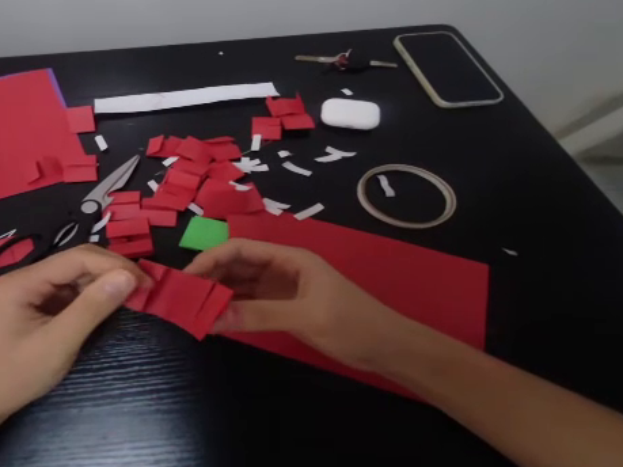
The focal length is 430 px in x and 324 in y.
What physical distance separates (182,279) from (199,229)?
117 mm

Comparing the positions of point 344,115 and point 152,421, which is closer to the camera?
point 344,115

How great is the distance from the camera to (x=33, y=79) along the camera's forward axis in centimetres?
39.7

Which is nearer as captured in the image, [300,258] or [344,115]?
[300,258]

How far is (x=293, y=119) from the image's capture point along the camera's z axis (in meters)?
0.45

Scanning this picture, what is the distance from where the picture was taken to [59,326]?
0.22 metres

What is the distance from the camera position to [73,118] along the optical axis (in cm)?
39.4

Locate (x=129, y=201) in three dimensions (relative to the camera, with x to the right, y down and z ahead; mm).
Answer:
(-162, -34, 372)

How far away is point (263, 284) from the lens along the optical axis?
323 mm

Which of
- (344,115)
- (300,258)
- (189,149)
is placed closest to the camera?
(300,258)

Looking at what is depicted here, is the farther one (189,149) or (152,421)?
(152,421)

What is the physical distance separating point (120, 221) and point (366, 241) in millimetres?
217

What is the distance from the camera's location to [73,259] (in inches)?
9.50

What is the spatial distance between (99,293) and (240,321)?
0.269 ft

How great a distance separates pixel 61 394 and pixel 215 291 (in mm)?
428

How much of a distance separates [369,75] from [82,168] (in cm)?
35.9

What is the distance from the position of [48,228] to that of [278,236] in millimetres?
204

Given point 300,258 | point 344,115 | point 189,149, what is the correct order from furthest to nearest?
point 344,115
point 189,149
point 300,258

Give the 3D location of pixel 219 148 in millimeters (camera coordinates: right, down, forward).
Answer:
(-87, -108, 416)

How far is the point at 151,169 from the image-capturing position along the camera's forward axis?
0.40 m

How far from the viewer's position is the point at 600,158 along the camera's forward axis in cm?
163.5

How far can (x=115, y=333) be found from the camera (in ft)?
1.67

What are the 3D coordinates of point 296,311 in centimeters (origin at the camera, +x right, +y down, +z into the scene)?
(-1.0, 5.6, 26.6)
